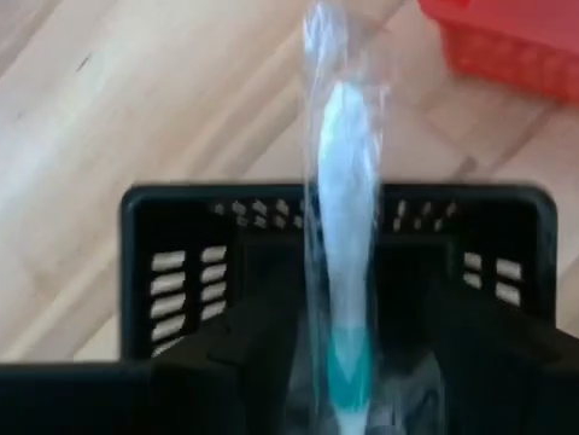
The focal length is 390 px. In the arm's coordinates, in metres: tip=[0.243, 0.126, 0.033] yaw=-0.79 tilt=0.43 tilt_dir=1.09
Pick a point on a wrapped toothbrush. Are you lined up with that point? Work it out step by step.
Wrapped toothbrush: pixel (343, 181)
Where the gripper would land: (364, 289)
Error right in the picture: about -0.003 m
Error up in the picture: about 0.027 m
Picture right, in the arm's axes = (cos(yaw), sin(yaw)) = (cos(-0.79), sin(-0.79)) = (0.704, -0.710)
Picture up, in the arm's axes = (-sin(yaw), cos(yaw)) = (0.710, 0.704)
Move = error right * picture right + error up * picture up = -0.003 * (0.704, -0.710) + 0.027 * (0.710, 0.704) = (0.017, 0.021) m
New position = tip + move = (0.243, 0.126) + (0.017, 0.021) = (0.260, 0.147) m
Distance to move = sqrt(0.017^2 + 0.021^2) = 0.027 m
Lined up (within 0.02 m)? 0.027 >= 0.02, so no
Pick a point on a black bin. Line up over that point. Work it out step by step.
Black bin: pixel (264, 265)
Where the gripper would land: (364, 289)
Error right in the picture: about -0.040 m
Error up in the picture: about 0.005 m
Picture right, in the arm's axes = (cos(yaw), sin(yaw)) = (cos(-0.79), sin(-0.79)) = (0.704, -0.710)
Picture up, in the arm's axes = (-sin(yaw), cos(yaw)) = (0.710, 0.704)
Move = error right * picture right + error up * picture up = -0.040 * (0.704, -0.710) + 0.005 * (0.710, 0.704) = (-0.025, 0.032) m
New position = tip + move = (0.243, 0.126) + (-0.025, 0.032) = (0.218, 0.158) m
Distance to move = sqrt((-0.025)^2 + 0.032^2) = 0.041 m
Lined up to begin with (within 0.02 m)? 0.041 >= 0.02, so no
